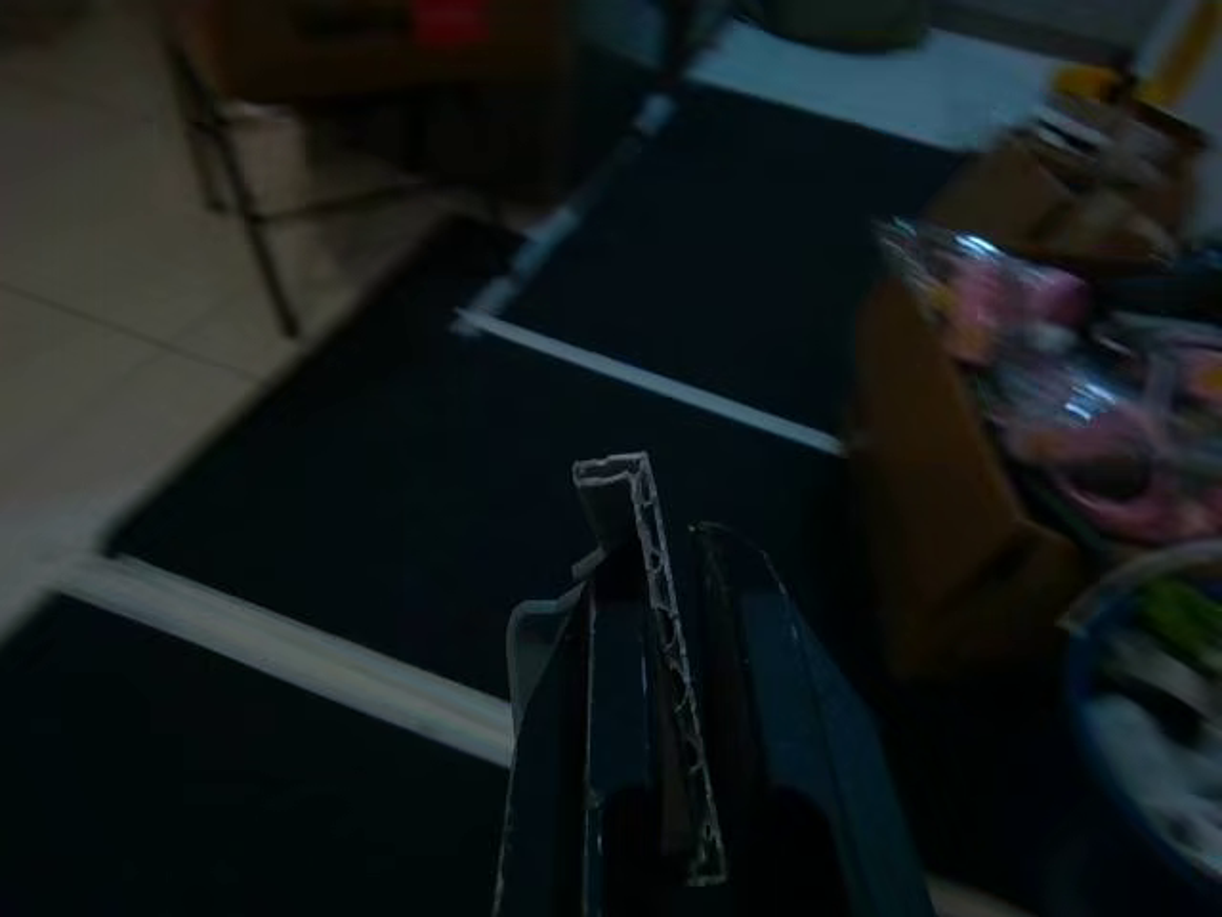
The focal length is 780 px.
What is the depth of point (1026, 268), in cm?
91.0
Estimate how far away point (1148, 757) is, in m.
0.619
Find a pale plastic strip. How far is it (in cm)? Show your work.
Pixel: (329, 667)
Edges: (283, 679), (303, 626)
Apparent size = √((303 − 283)² + (679 − 626)²) = 57 px
True size ≈ 6.1 cm
Depth = focal length × true size ÷ apparent size = 780 × 6.1 ÷ 57 = 83.5 cm
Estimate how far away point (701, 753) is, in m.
0.082
